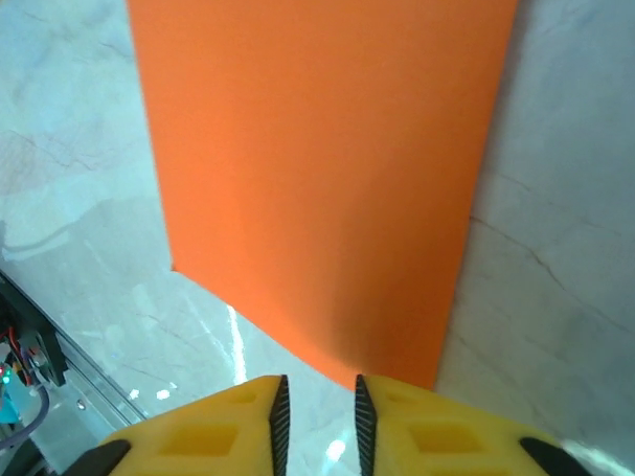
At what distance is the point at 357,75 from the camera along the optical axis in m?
0.074

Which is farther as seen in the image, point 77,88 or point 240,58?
point 77,88

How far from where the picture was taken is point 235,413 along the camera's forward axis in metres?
0.071

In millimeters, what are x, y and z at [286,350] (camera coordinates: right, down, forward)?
(-9, 34, 123)

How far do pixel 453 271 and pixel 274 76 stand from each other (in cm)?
5.3

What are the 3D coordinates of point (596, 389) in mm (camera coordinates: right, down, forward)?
(47, 26, 69)

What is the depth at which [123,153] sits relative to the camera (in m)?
0.137

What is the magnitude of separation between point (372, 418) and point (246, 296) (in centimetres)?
6.3

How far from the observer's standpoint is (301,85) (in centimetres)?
8.2

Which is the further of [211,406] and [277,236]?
[277,236]

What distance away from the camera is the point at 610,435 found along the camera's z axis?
0.071 meters

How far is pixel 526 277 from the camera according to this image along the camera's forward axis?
69mm

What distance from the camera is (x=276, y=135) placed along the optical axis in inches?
3.61

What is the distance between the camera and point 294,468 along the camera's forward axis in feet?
0.491

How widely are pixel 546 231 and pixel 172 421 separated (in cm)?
6.8

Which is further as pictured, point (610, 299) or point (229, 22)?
point (229, 22)

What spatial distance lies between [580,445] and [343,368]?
0.054 meters
